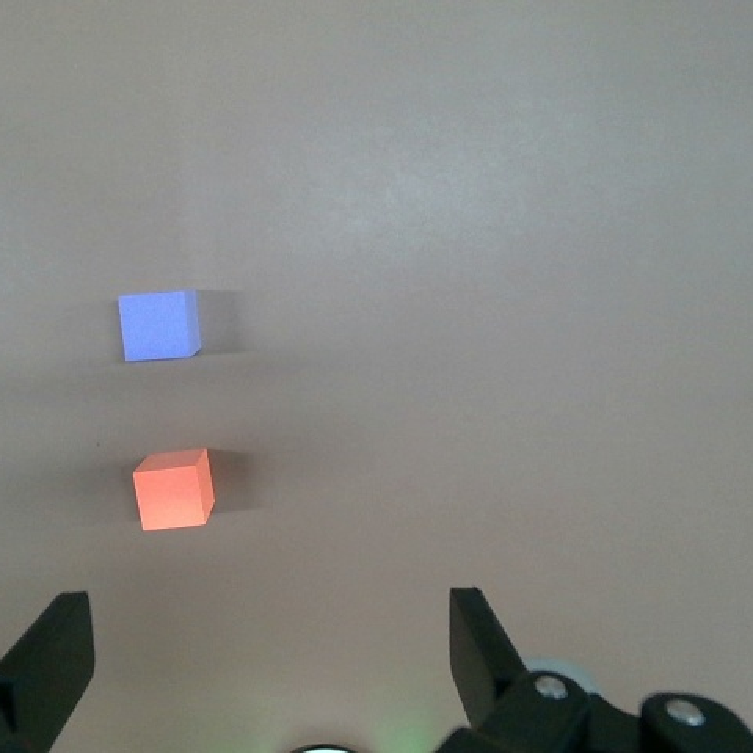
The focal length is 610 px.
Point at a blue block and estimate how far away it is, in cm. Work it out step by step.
Pixel: (159, 322)
Opposite edges: (157, 292), (162, 358)
Apparent span = √((162 − 157)² + (358 − 292)²) = 66 px
Actual span ≈ 6.0 cm
Depth = focal length × actual span ÷ apparent span = 610 × 6.0 ÷ 66 = 55.5 cm
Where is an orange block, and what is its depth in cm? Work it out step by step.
Pixel: (173, 482)
Opposite edges: (169, 452), (179, 526)
Apparent span = √((179 − 169)² + (526 − 452)²) = 75 px
Actual span ≈ 7.6 cm
Depth = focal length × actual span ÷ apparent span = 610 × 7.6 ÷ 75 = 61.8 cm
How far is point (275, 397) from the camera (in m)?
0.620
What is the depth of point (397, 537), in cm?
64.9
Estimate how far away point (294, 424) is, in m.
0.626
